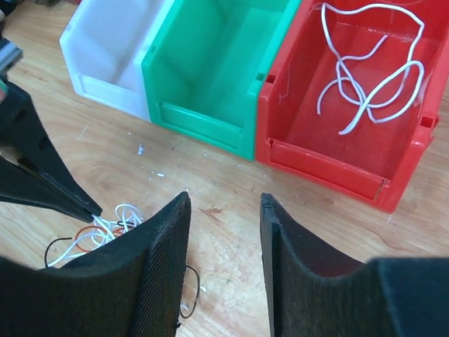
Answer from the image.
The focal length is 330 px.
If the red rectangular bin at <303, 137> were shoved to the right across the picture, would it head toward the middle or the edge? the edge
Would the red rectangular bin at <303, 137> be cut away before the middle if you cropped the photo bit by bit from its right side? yes
